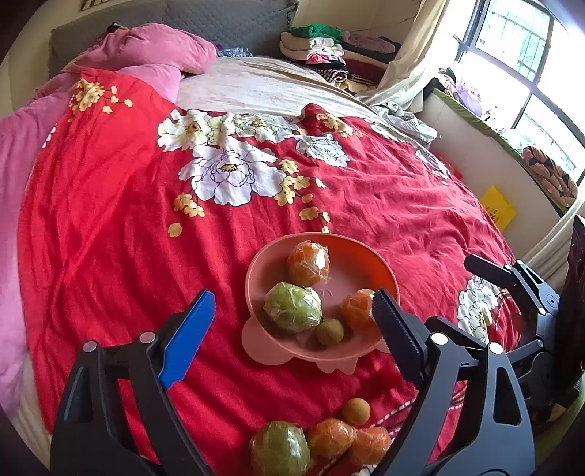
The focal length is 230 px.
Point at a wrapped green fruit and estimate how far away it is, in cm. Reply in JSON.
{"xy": [293, 307], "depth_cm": 17.6}
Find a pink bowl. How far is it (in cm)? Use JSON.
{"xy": [377, 256], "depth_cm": 24.0}
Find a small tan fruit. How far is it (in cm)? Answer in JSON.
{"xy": [355, 411], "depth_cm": 14.3}
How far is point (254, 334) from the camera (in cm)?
17.0
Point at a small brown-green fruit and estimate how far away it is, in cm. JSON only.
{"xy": [330, 331], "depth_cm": 18.4}
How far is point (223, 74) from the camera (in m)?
0.776
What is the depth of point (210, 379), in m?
0.146
